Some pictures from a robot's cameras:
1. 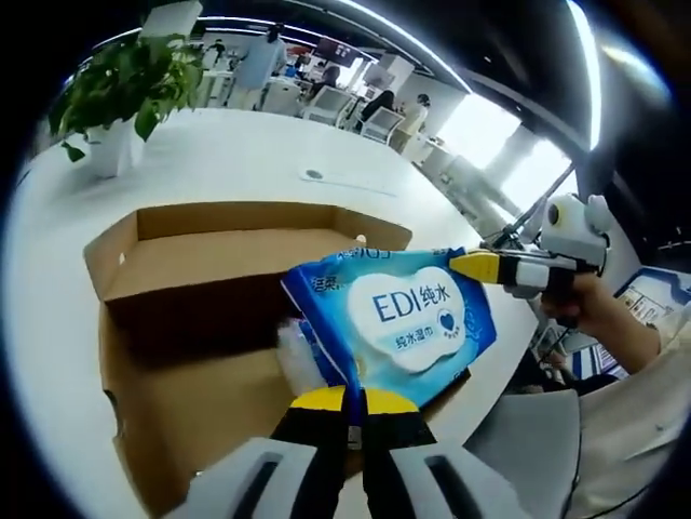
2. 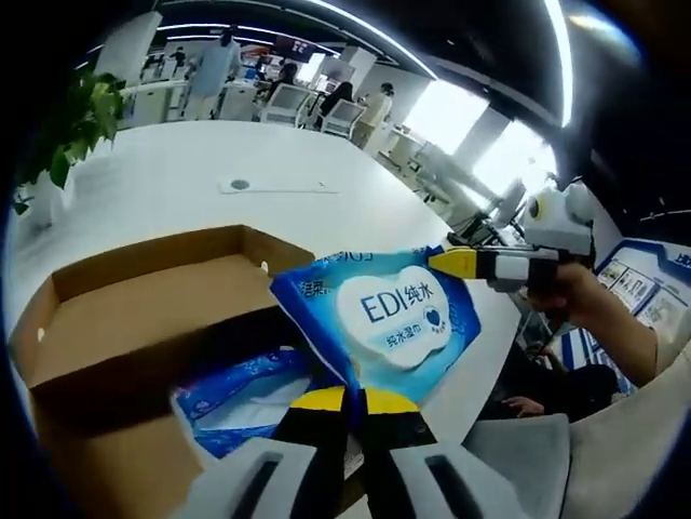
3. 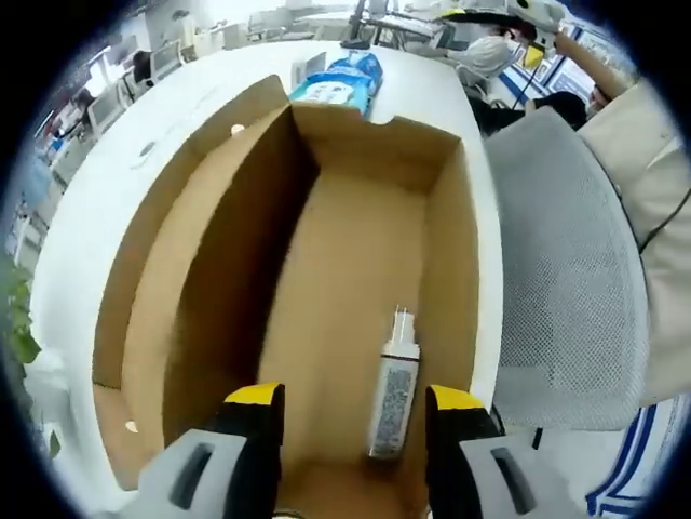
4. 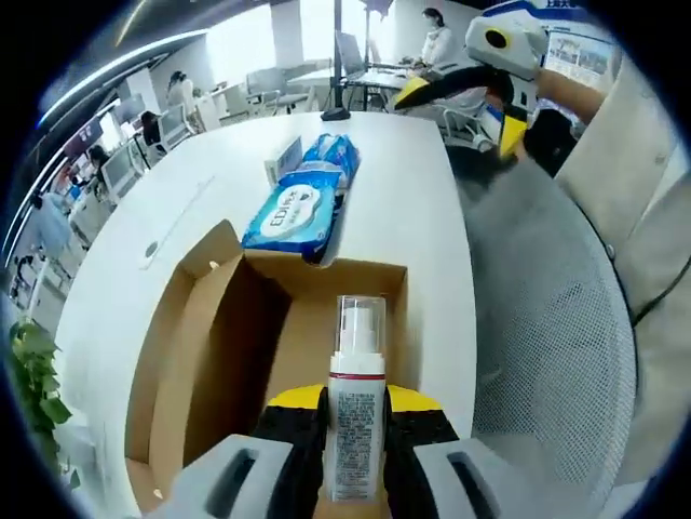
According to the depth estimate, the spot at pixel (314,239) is 27.2 centimetres from the camera.
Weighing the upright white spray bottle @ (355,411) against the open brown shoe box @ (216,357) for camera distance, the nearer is the upright white spray bottle.
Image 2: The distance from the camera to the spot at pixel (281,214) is 39.0 centimetres.
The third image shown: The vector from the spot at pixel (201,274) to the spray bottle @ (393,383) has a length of 14.1 centimetres.
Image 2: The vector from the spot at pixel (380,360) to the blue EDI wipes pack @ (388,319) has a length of 2.7 centimetres.
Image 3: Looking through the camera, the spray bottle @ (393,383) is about 14.6 centimetres away.
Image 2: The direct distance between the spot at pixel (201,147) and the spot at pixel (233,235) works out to 43.7 centimetres.
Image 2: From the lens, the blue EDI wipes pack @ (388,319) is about 13.9 centimetres away.
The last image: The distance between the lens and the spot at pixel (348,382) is 9.8 centimetres.
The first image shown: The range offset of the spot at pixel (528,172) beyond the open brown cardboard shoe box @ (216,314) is 277.4 centimetres.
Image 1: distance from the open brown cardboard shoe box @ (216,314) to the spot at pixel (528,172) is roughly 477.0 centimetres
